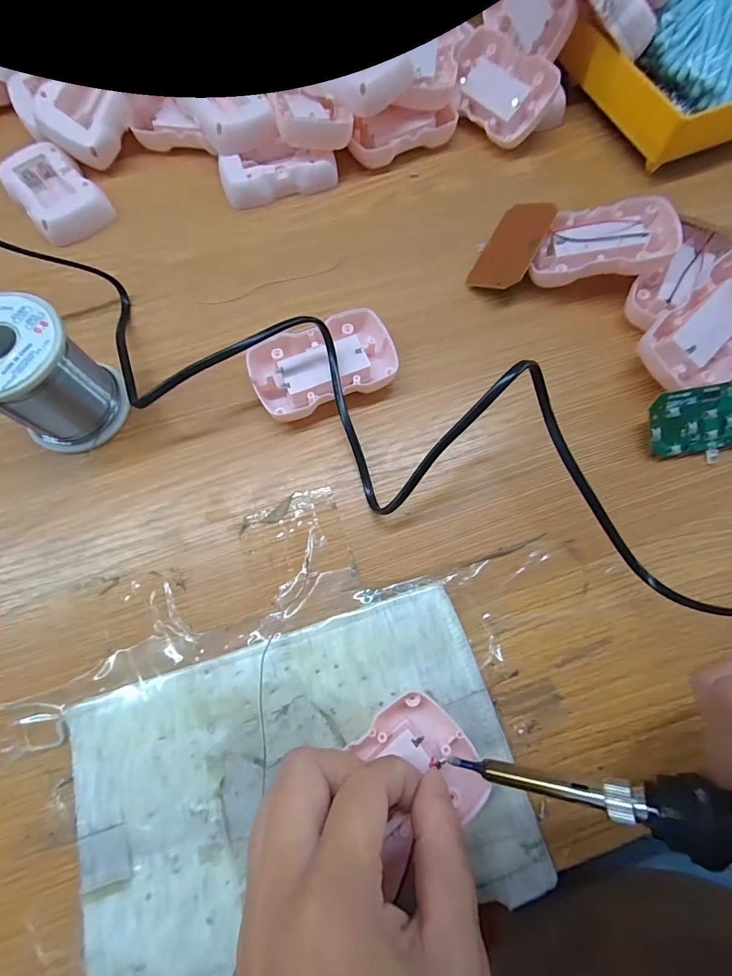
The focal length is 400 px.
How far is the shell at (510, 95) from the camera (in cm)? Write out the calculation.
Edge pixels: (502, 33), (503, 149)
Real span ≈ 9.2 cm
Span in the image = √((503 - 502)² + (149 - 33)²) = 116 px
Depth = focal length × real span / span in the image = 400 × 9.2 / 116 = 31.7 cm
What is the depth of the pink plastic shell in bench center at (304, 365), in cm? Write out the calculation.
Edge pixels: (253, 389), (392, 338)
Real span ≈ 9.4 cm
Span in the image = √((392 - 253)² + (389 - 338)²) = 148 px
Depth = focal length × real span / span in the image = 400 × 9.4 / 148 = 25.4 cm
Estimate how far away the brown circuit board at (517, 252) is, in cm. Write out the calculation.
Edge pixels: (536, 203), (487, 290)
Real span ≈ 7.0 cm
Span in the image = √((536 - 487)² + (290 - 203)²) = 100 px
Depth = focal length × real span / span in the image = 400 × 7.0 / 100 = 28.0 cm
